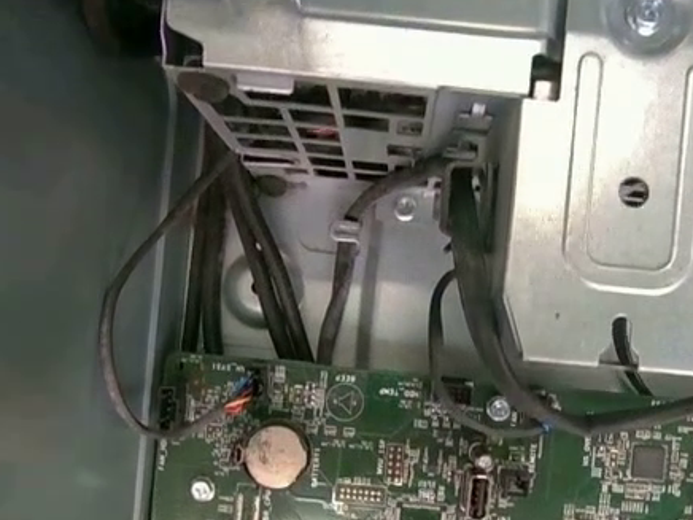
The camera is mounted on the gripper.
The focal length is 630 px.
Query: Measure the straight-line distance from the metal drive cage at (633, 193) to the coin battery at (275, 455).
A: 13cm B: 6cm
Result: A
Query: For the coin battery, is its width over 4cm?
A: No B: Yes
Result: A
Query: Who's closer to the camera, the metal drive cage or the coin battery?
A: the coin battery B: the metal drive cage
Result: B
